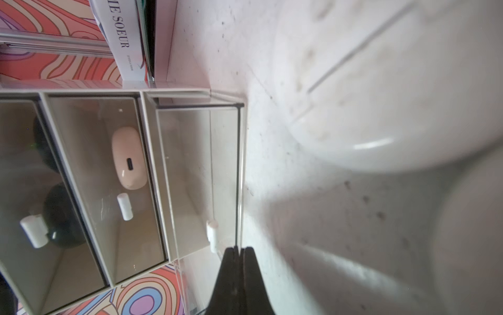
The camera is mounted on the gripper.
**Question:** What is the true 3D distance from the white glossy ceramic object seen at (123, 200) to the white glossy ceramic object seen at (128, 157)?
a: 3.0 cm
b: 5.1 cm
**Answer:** a

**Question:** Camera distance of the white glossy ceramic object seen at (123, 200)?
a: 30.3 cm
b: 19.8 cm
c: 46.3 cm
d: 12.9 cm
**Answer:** d

